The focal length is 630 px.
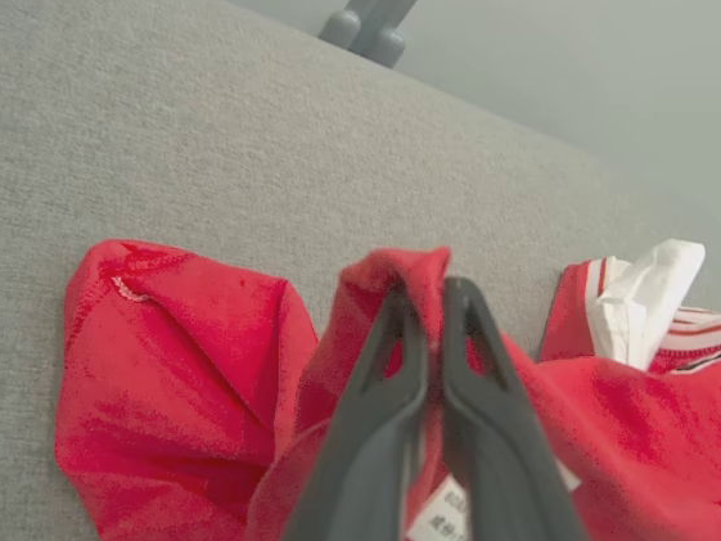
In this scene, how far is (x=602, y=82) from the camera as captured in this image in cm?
89.5

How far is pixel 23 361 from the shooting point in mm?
239

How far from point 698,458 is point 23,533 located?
0.763ft

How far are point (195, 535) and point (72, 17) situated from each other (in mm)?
278

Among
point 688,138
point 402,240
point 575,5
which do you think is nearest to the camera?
point 402,240

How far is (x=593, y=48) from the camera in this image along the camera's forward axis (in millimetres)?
843

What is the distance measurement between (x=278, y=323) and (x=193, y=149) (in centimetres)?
11.3

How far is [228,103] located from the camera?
0.369 meters

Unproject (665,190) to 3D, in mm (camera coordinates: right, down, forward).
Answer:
(348, -91, 694)

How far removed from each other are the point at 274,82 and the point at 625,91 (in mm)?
697

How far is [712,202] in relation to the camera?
1.164m

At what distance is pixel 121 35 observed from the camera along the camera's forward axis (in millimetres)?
358

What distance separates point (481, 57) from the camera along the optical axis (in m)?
0.840

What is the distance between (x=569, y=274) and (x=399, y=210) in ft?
0.448

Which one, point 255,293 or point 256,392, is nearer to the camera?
point 256,392

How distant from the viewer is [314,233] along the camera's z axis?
1.135 ft

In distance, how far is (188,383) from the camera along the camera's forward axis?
0.253 m

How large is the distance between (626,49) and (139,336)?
0.821m

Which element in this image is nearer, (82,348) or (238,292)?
(82,348)

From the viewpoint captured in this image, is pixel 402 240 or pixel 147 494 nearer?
pixel 147 494

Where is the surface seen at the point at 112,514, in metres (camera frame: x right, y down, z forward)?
(-0.086, 0.085, 0.223)

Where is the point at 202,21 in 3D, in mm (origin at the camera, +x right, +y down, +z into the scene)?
(-100, -160, 407)

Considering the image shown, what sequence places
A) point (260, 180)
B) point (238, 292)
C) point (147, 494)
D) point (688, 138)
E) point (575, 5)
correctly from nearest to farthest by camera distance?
point (147, 494) < point (238, 292) < point (260, 180) < point (575, 5) < point (688, 138)
